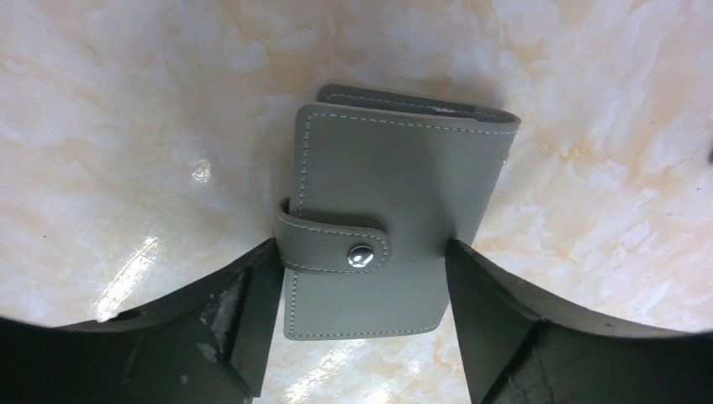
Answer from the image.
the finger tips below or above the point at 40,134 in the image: Below.
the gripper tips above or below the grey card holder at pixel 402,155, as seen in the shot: Below.
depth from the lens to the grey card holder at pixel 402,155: 12 cm.
